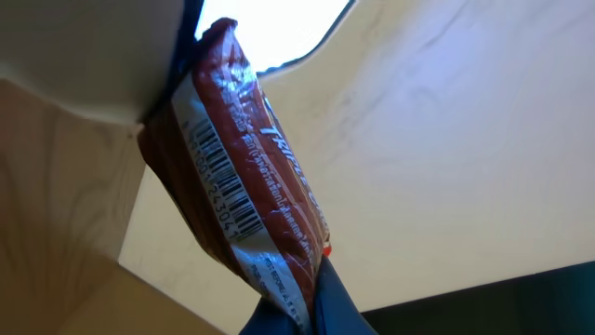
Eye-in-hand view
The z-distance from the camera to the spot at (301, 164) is two hundred seventy-six millimetres.
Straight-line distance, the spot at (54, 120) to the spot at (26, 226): one hundred fourteen millimetres.
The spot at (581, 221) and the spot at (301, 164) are two hundred eleven millimetres apart.
